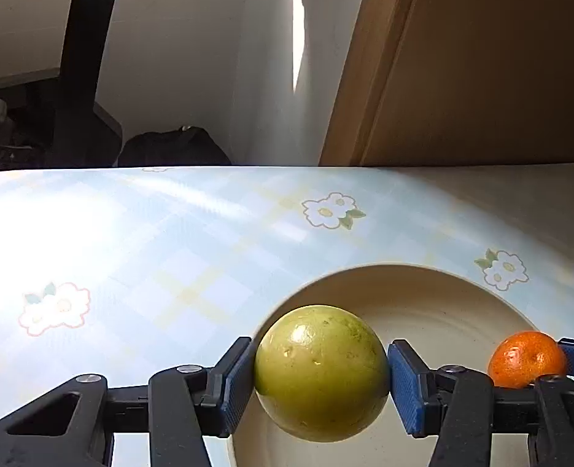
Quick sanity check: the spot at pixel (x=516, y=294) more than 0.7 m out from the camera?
nope

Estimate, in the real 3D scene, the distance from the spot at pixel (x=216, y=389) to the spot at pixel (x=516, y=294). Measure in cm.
27

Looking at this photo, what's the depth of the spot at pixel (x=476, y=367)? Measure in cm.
25

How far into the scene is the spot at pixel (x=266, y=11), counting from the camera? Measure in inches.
28

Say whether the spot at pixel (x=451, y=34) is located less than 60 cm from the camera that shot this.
yep

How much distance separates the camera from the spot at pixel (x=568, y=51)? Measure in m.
0.35

